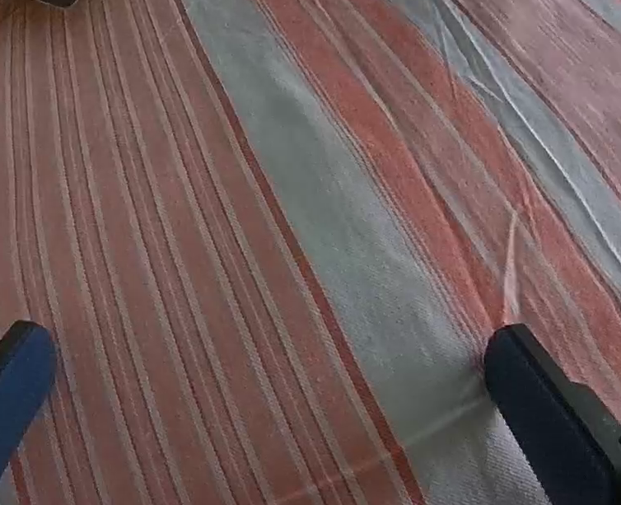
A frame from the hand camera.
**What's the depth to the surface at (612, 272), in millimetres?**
The camera is 134 millimetres from the surface at (612, 272).

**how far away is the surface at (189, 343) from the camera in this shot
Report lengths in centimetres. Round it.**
Somewhere near 11 centimetres.

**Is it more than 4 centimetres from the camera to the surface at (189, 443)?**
yep

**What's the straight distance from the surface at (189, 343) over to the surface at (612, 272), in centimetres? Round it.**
That's roughly 12 centimetres.

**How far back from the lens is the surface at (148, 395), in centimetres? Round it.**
Maybe 11 centimetres.

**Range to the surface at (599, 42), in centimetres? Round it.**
It's 19 centimetres away.

